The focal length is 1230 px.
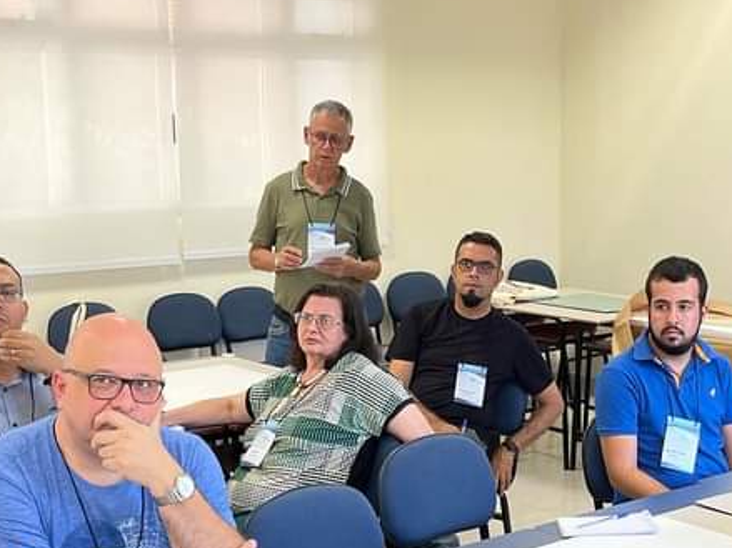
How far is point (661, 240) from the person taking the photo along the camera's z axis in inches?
308

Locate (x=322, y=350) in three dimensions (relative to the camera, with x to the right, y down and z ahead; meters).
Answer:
(-0.12, 0.23, 3.60)

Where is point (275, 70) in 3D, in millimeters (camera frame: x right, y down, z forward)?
(-505, -1166, 7263)

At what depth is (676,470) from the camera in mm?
3442

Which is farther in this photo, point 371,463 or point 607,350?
point 607,350

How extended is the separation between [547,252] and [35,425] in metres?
6.51

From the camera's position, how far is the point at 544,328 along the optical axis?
22.1 feet

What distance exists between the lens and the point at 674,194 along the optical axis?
7.70 meters

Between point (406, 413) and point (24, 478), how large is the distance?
4.84 ft

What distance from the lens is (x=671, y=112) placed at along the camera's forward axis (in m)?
7.70

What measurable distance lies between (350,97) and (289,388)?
13.4 feet

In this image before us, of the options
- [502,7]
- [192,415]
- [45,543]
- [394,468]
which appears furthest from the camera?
[502,7]

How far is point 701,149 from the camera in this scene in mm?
7506

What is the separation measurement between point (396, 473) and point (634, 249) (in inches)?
202

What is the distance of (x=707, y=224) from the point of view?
24.6 ft

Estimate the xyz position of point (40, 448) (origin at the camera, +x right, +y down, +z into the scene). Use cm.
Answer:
(-60, 33, 232)

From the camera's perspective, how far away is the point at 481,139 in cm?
817

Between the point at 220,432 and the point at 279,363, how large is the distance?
1.06 m

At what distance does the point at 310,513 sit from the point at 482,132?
5701mm

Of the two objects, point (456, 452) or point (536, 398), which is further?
point (536, 398)

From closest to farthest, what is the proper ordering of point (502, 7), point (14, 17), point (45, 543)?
point (45, 543)
point (14, 17)
point (502, 7)

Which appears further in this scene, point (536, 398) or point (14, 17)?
point (14, 17)

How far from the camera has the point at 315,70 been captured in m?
7.40
